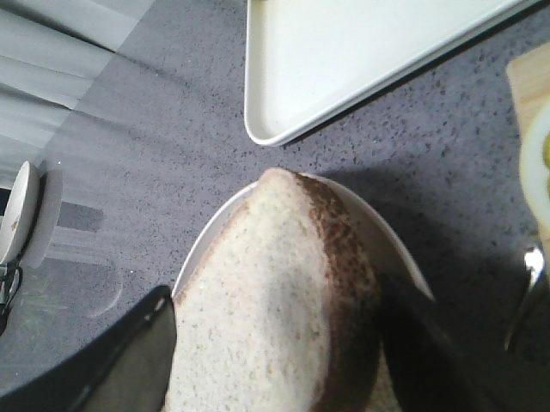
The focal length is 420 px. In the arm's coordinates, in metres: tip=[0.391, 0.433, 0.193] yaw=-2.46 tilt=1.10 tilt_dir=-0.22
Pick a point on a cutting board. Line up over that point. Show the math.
Cutting board: pixel (528, 72)
Where the gripper would land: (315, 315)
Offset right in the picture ~ 0.057 m
Offset up in the picture ~ 0.075 m
Picture right, in the arm's axes = (cos(yaw), sin(yaw)) = (cos(-2.46), sin(-2.46)) = (-0.777, -0.630)
Picture up, in the arm's axes = (-sin(yaw), cos(yaw)) = (0.630, -0.777)
Move = offset right * picture right + offset up * picture up = 0.057 * (-0.777, -0.630) + 0.075 * (0.630, -0.777) = (0.003, -0.094) m
Target = tip + move = (0.391, 0.433) + (0.003, -0.094) = (0.394, 0.339) m
Length of the move = sqrt(0.003**2 + (-0.094)**2) = 0.094 m
Lined up to begin with (within 0.02 m)? 0.094 >= 0.02, so no
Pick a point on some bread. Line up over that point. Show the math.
Bread: pixel (278, 336)
Where the gripper would land: (315, 315)
Offset right in the picture ~ -0.021 m
Offset up in the picture ~ -0.004 m
Picture right, in the arm's axes = (cos(yaw), sin(yaw)) = (cos(-2.46), sin(-2.46)) = (-0.777, -0.630)
Picture up, in the arm's axes = (-sin(yaw), cos(yaw)) = (0.630, -0.777)
Move = offset right * picture right + offset up * picture up = -0.021 * (-0.777, -0.630) + (-0.004) * (0.630, -0.777) = (0.014, 0.016) m
Target = tip + move = (0.391, 0.433) + (0.014, 0.016) = (0.405, 0.449) m
Length of the move = sqrt(0.014**2 + 0.016**2) = 0.021 m
Lined up to begin with (within 0.02 m)? 0.021 >= 0.02, so no
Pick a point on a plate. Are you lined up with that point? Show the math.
Plate: pixel (321, 55)
Where the gripper would land: (315, 315)
Offset right in the picture ~ -0.041 m
Offset up in the picture ~ 0.158 m
Picture right, in the arm's axes = (cos(yaw), sin(yaw)) = (cos(-2.46), sin(-2.46)) = (-0.777, -0.630)
Picture up, in the arm's axes = (-sin(yaw), cos(yaw)) = (0.630, -0.777)
Move = offset right * picture right + offset up * picture up = -0.041 * (-0.777, -0.630) + 0.158 * (0.630, -0.777) = (0.131, -0.097) m
Target = tip + move = (0.391, 0.433) + (0.131, -0.097) = (0.522, 0.336) m
Length of the move = sqrt(0.131**2 + (-0.097)**2) = 0.163 m
Lined up (within 0.02 m)? 0.163 >= 0.02, so no
